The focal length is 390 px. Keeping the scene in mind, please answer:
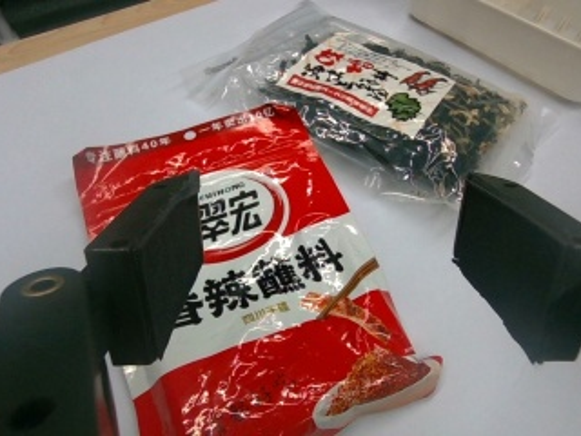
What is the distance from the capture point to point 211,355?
0.191m

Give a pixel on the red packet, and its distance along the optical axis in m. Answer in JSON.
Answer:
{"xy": [265, 300], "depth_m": 0.217}

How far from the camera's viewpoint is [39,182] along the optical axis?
265 millimetres

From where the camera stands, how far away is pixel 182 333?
0.200m

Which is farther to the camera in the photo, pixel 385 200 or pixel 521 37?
pixel 521 37

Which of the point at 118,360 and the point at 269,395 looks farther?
the point at 269,395

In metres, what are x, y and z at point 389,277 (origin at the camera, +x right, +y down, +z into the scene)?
(0.061, 0.036, 0.241)

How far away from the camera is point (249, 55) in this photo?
34.2cm

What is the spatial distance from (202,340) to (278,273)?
0.057 m

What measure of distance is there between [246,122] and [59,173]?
13.1cm

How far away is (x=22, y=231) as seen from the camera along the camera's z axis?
242 mm

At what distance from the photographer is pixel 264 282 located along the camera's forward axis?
225 mm

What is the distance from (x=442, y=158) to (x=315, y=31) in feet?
0.622

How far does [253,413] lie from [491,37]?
392mm

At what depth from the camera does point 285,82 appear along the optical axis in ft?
1.040

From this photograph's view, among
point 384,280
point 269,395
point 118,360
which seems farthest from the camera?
point 384,280

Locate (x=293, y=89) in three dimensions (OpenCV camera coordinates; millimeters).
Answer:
(2, -101, 310)

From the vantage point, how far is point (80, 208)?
0.254m
